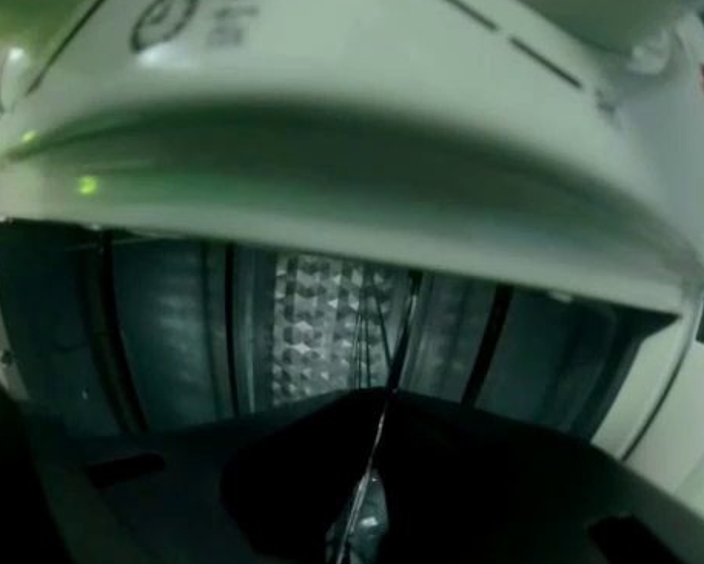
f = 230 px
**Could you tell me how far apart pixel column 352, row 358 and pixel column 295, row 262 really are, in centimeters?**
14.2

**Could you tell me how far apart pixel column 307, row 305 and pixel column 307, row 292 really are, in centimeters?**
1.8

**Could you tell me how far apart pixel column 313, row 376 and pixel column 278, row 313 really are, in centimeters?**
10.0

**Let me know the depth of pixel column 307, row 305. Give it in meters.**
0.280

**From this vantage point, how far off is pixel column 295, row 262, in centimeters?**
26.7

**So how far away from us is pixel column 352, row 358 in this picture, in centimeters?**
29.6

